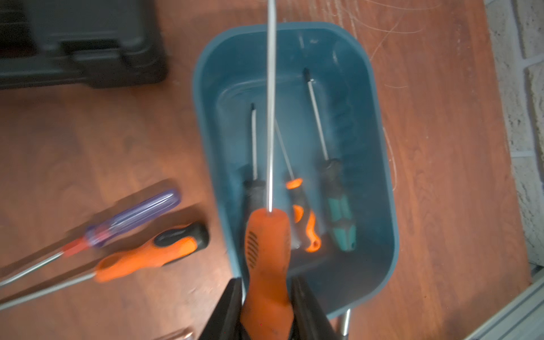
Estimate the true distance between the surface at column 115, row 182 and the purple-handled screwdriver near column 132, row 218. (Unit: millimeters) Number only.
40

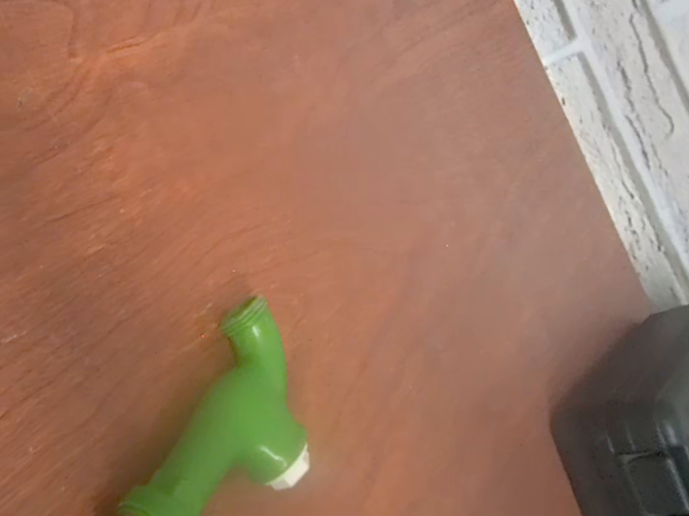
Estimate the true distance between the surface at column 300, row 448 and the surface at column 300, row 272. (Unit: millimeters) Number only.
84

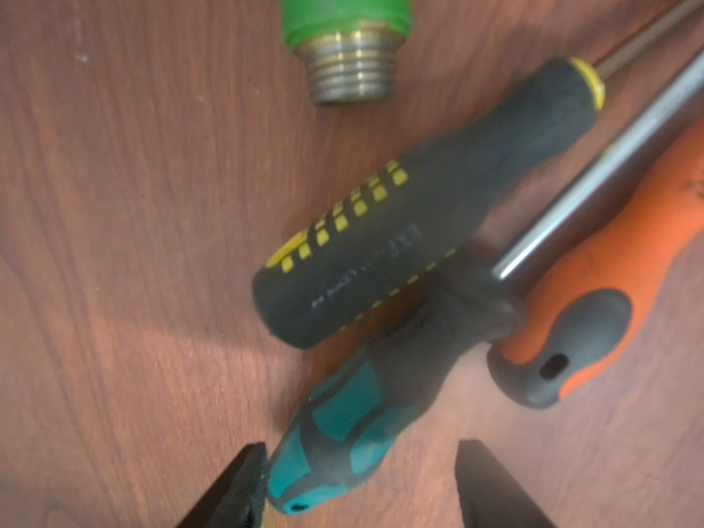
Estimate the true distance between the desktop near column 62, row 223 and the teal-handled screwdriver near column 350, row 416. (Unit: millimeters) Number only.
111

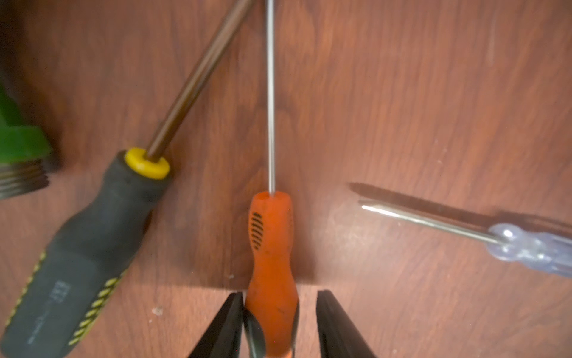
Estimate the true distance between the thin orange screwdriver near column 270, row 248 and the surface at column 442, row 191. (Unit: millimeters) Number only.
82

